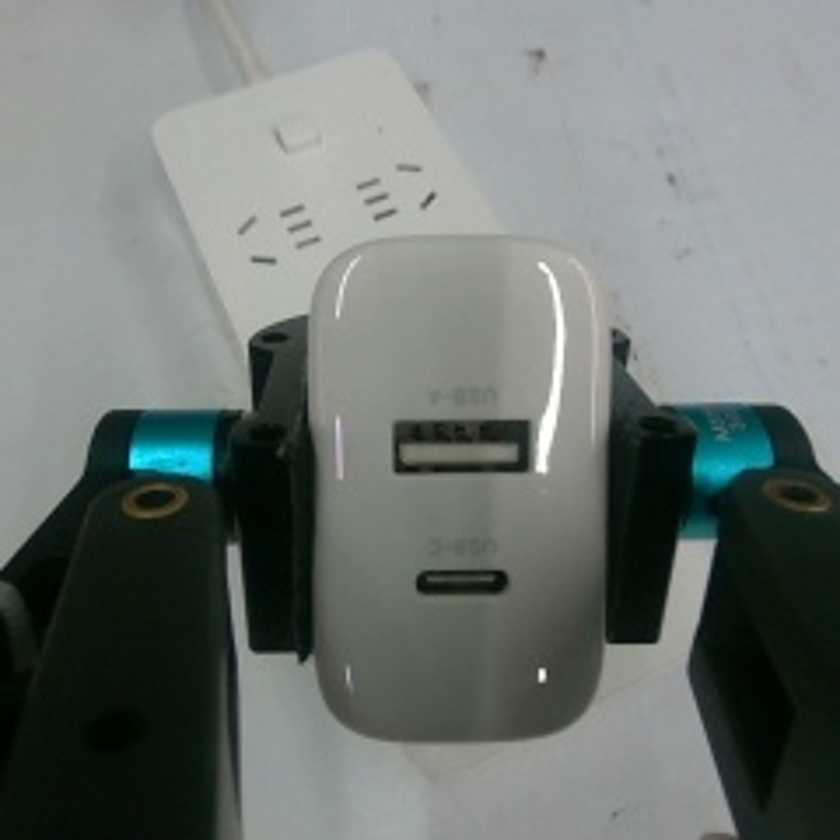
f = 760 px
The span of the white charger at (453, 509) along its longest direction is 0.061 m.
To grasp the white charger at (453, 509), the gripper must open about 0.034 m.
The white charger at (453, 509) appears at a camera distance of 0.090 m.
